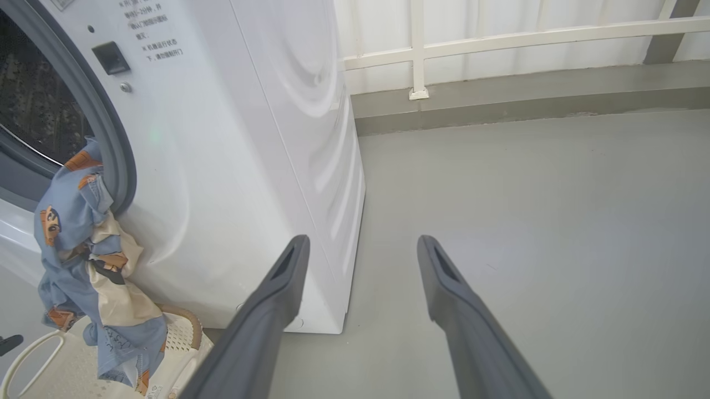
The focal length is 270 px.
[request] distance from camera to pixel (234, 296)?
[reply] 40.0 cm
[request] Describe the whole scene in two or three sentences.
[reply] A white front-loading laundry machine stands on a smooth grey floor, with a patterned blue, beige and orange cloth hanging from its round opening into a pale basket. A white railing runs along a low grey ledge in the background. Two dark gripper fingers reach in from the bottom of the view.
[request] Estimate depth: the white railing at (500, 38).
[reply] 85.4 cm
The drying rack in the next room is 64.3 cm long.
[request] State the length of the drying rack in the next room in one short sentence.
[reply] The drying rack is 64.3 cm long.
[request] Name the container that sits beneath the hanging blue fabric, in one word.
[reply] Basket
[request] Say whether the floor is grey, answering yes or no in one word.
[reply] Yes
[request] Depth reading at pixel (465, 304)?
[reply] 6.8 cm
